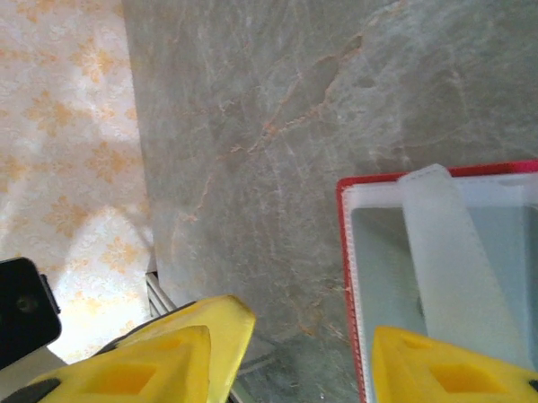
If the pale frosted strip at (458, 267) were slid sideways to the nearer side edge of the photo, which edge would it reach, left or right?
right

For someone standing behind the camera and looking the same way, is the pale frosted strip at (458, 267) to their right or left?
right

